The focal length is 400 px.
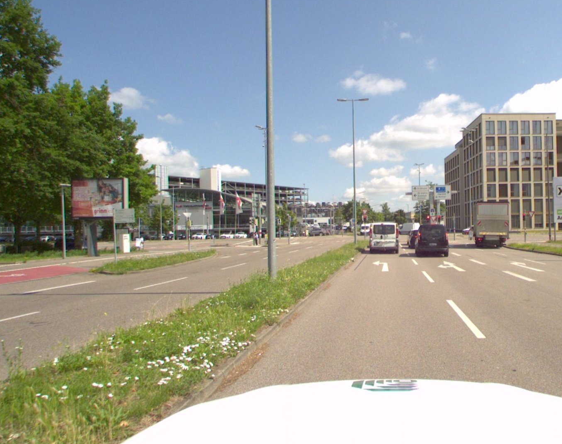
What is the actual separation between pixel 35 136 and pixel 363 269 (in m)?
25.0

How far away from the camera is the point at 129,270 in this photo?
1981 centimetres

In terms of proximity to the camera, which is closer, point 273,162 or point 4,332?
point 4,332

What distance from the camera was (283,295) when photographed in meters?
7.66

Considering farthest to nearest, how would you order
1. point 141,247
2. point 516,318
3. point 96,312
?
point 141,247 > point 96,312 > point 516,318

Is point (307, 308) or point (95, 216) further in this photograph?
point (95, 216)

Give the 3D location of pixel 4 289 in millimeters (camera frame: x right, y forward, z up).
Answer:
(-8782, 16026, -2251)

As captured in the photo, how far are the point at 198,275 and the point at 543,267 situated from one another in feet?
44.7

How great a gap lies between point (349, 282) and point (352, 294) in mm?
2231

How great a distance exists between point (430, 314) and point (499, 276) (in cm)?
672

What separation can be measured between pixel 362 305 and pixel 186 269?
553 inches

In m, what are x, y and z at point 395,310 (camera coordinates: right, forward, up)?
(2.13, 7.10, -1.60)

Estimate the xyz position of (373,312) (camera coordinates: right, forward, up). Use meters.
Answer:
(1.70, 7.06, -1.62)

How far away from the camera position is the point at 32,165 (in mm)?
31118

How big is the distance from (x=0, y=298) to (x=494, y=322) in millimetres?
13103

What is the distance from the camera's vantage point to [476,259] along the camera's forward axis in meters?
18.9

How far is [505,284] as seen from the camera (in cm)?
981

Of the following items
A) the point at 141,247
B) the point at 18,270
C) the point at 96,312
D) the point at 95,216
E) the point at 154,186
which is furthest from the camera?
the point at 154,186

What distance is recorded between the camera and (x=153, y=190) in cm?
4473

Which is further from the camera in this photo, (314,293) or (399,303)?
(314,293)

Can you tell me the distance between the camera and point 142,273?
19785 mm

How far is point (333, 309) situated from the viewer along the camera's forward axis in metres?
7.55

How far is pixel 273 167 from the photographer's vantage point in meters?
9.69
